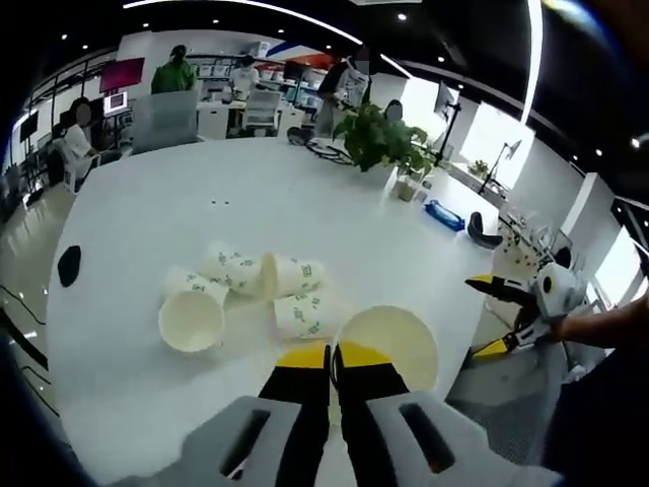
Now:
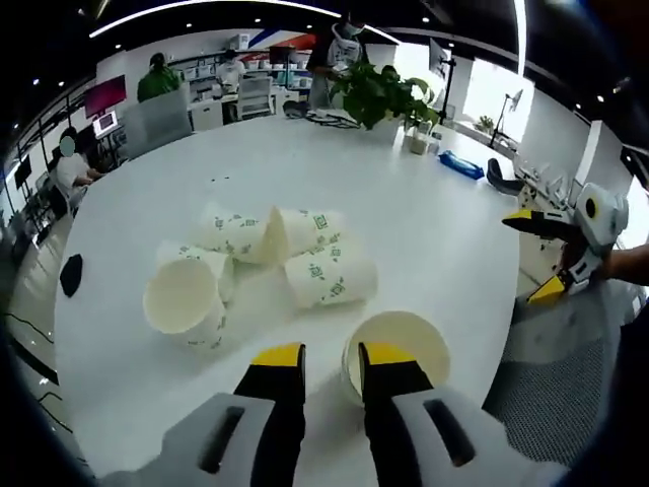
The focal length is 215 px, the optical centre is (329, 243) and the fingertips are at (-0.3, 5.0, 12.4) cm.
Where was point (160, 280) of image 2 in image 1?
[173, 304]
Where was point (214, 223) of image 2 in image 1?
[218, 258]
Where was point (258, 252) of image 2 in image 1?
[251, 286]
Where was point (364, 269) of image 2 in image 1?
[337, 316]
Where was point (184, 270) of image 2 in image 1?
[195, 301]
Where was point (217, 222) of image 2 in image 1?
[220, 257]
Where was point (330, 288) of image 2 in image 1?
[308, 328]
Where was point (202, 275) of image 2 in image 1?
[210, 307]
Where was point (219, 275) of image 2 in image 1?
[222, 307]
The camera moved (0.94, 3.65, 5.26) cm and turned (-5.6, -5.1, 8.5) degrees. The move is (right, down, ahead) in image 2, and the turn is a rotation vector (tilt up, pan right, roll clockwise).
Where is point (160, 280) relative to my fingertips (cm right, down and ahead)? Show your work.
Match in image 1: (173, 304)
Lens distortion: too large to triangulate
Estimated depth: about 14.4 cm
Right of the camera: about -14.9 cm
Down from the camera: about 3.3 cm
From the fingertips = (right, down, depth) - fingertips = (-14.9, 3.3, 14.4) - (-0.3, 5.0, 12.4) = (-14.6, -1.7, 2.0) cm
Would closing now pinch that exact spot? no
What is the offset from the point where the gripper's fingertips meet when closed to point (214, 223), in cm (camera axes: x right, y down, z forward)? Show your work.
Match in image 1: (218, 258)
Lens distortion: large, but it has little effect on this depth
With the camera's turn undone = (218, 258) rotated by (5.6, 5.1, -8.5) degrees = (243, 251)
Disparity in x = 243 - 214 = 29 px
Pixels from centre = 243 - 329 = -86 px
Depth = (focal length * move right - pixels from centre * move ahead) / disparity = (215 * 0.94 - (-86) * 5.26) / 29 = (202.1 - (-452.36)) / 29 = 654.46 / 29 = 22.6 cm
Right of the camera: about -13.5 cm
Down from the camera: about -2.3 cm
From the fingertips = (right, down, depth) - fingertips = (-13.5, -2.3, 22.6) - (-0.3, 5.0, 12.4) = (-13.2, -7.3, 10.2) cm
Would closing now pinch that exact spot? no
